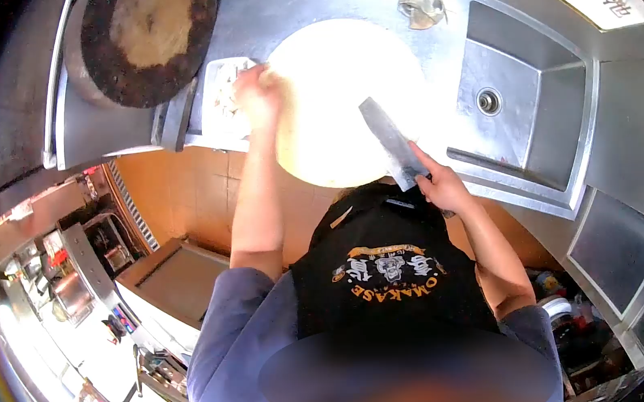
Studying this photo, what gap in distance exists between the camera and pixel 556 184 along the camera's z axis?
56.2 cm

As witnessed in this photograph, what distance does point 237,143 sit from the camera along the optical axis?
1.958 ft

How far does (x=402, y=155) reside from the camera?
48.8cm

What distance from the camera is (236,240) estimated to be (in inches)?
15.74

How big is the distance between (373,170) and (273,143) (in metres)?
0.227

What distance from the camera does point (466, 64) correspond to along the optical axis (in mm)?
665

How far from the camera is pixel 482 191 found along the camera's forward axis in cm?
54.0

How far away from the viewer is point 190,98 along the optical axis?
59.7cm

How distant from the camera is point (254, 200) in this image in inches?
15.79

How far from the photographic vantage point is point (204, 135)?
0.636 m

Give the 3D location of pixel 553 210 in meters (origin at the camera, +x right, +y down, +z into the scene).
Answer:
(0.670, 0.028, 0.488)

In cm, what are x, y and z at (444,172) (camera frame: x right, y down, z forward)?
(22.7, -5.4, 42.1)

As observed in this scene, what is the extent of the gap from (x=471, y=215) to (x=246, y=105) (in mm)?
465

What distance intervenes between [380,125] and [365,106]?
5.2 centimetres

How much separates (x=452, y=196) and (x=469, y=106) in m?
0.528

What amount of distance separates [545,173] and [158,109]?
50.23 inches

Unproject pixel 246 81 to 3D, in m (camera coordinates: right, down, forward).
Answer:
(-0.145, -0.218, 0.405)
